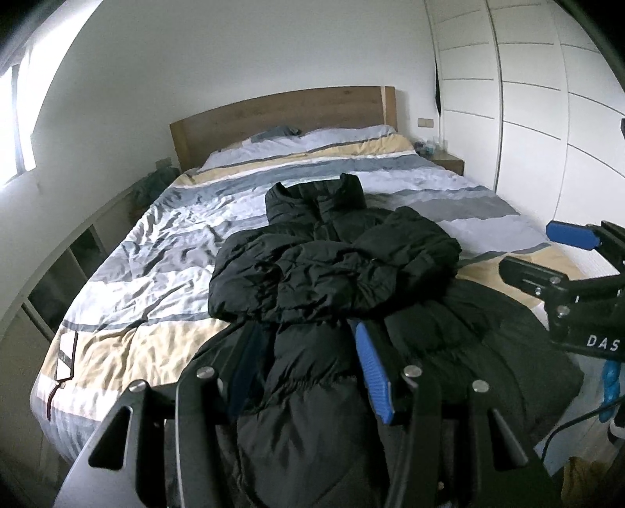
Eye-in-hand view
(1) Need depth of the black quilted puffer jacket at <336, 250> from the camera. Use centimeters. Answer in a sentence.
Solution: Measured from the camera, the black quilted puffer jacket at <336, 250> is 41.2 cm away.
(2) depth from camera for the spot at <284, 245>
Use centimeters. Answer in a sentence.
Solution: The spot at <284, 245> lies at roughly 45.8 cm from the camera.
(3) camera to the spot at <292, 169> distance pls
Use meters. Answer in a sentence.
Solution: The camera is separated from the spot at <292, 169> by 1.268 m.
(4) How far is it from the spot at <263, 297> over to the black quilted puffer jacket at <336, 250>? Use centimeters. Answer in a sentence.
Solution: The vector from the spot at <263, 297> to the black quilted puffer jacket at <336, 250> has a length of 14.6 cm.
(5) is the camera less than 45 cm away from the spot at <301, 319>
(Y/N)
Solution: Y
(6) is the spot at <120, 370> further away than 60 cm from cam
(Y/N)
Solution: N
